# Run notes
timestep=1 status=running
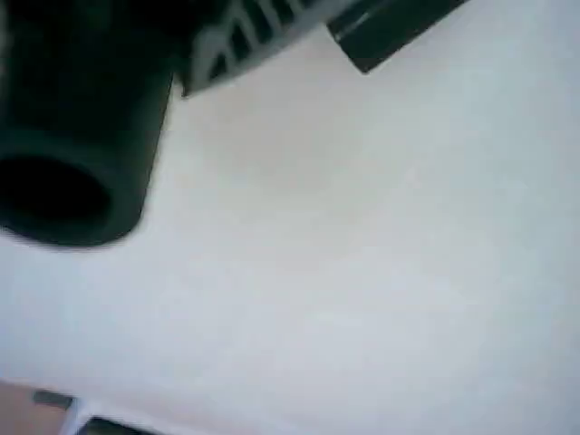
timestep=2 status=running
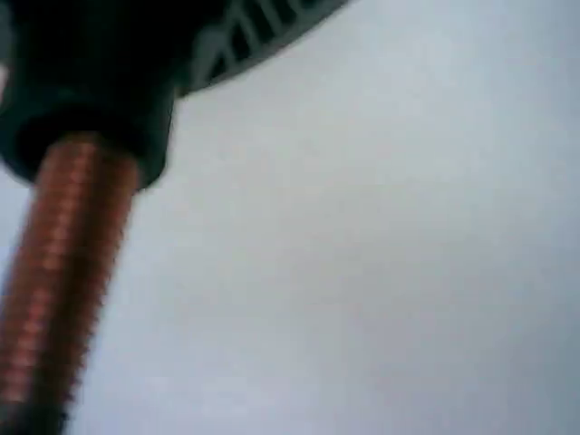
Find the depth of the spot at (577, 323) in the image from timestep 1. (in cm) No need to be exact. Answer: 23
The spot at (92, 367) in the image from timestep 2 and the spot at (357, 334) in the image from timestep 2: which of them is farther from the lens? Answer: spot at (357, 334) in the image from timestep 2
